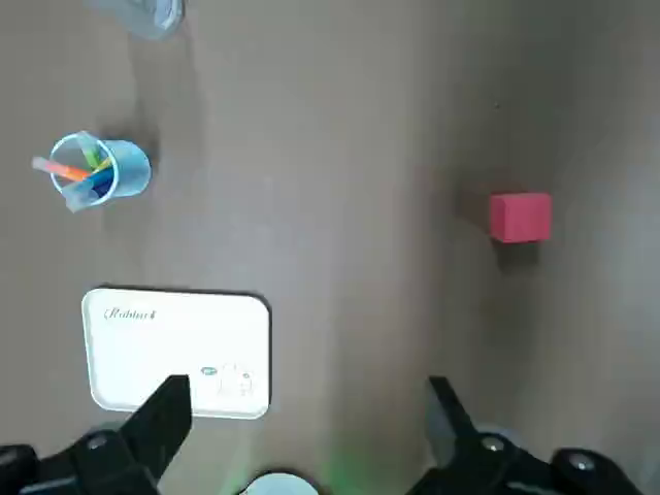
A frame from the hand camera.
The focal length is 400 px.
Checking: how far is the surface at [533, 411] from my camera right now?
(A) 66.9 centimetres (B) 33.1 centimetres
(A) 66.9 centimetres
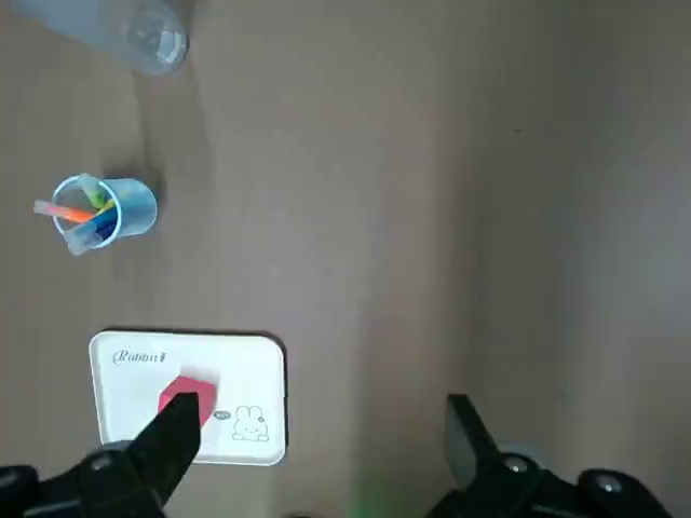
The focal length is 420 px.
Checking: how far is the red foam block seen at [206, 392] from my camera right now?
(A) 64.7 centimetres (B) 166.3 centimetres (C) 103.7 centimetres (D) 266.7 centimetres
(A) 64.7 centimetres
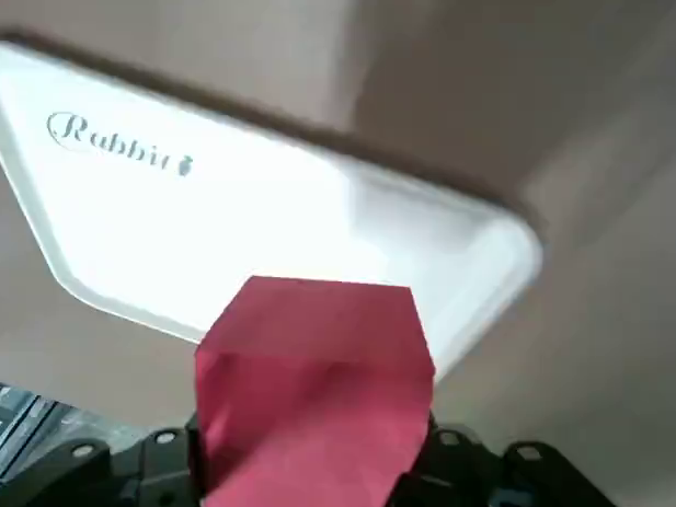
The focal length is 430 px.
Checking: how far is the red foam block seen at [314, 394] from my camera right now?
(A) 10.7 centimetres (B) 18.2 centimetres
(A) 10.7 centimetres
